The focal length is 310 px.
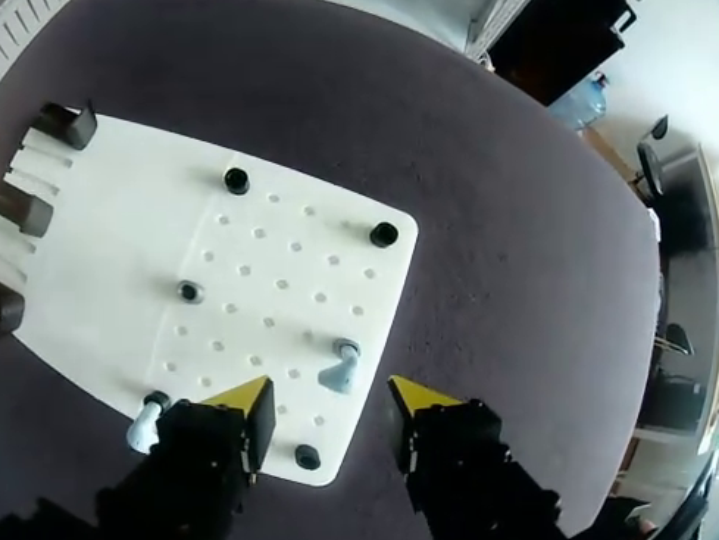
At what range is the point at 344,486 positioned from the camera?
148 millimetres

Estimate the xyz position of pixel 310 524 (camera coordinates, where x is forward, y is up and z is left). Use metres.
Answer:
(0.139, -0.153, 0.026)

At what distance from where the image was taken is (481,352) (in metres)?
0.179

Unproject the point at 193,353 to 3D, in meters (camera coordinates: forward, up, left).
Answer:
(0.135, -0.042, 0.082)

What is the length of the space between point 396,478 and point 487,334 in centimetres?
10.5

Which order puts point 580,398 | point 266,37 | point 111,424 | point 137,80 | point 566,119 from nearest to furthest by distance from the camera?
point 111,424
point 137,80
point 266,37
point 580,398
point 566,119

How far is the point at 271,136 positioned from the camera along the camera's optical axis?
167mm

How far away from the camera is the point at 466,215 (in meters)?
0.191

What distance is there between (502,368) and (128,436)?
212 millimetres

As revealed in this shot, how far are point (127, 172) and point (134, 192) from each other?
0.015 meters

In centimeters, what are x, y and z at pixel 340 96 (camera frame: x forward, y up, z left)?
(18.2, 11.4, 1.1)

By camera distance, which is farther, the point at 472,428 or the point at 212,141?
the point at 212,141

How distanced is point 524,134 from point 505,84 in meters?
0.057

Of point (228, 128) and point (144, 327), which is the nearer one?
point (144, 327)

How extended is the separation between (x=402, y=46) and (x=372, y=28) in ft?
0.098

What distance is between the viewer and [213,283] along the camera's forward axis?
5.60 inches

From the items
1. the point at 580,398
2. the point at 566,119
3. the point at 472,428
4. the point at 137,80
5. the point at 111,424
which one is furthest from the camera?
the point at 566,119

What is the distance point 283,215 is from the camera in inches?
6.13

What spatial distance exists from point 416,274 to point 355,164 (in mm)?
74

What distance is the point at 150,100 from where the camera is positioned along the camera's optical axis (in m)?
0.150

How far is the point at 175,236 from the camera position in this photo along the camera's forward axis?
14.0cm

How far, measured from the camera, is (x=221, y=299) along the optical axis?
0.142 m
